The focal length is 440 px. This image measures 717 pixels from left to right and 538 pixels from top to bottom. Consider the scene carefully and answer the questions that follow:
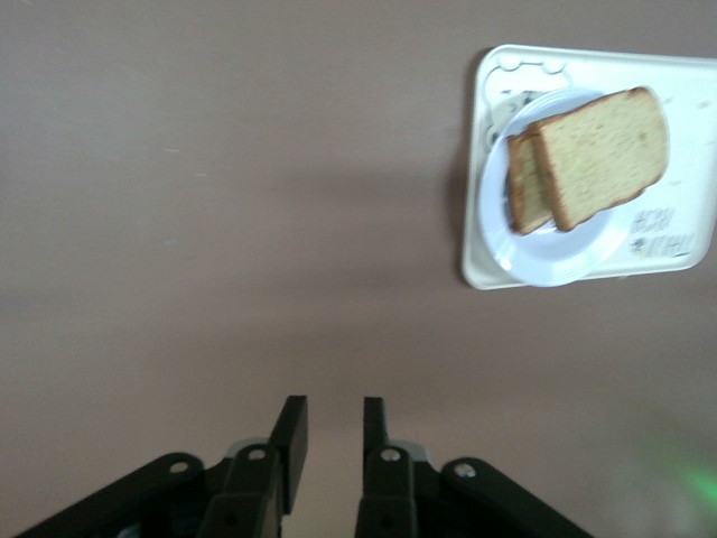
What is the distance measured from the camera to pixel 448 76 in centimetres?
44.9

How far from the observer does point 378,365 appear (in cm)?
51.7

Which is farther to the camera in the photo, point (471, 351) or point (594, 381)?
point (594, 381)

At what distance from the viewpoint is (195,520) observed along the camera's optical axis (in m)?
0.107

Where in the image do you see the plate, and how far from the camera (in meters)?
[560,252], 0.540 meters

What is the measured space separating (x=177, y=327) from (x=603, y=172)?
460 mm

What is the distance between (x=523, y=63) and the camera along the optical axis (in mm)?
466

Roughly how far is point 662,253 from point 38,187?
73.3 cm

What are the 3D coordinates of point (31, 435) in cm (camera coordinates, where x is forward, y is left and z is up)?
(42.6, 32.6, -16.0)

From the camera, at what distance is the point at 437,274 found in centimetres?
50.8

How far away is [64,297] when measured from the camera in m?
0.401

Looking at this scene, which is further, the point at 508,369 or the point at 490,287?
the point at 508,369

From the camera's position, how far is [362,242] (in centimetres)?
47.1

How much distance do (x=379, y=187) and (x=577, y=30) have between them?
0.283 metres

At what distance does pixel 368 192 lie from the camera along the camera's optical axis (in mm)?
457

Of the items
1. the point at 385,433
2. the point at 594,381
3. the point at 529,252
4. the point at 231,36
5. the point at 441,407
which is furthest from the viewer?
the point at 594,381

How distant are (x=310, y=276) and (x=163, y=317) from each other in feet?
0.503

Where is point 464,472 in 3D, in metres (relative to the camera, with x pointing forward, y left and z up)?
(0.108, -0.026, -0.050)
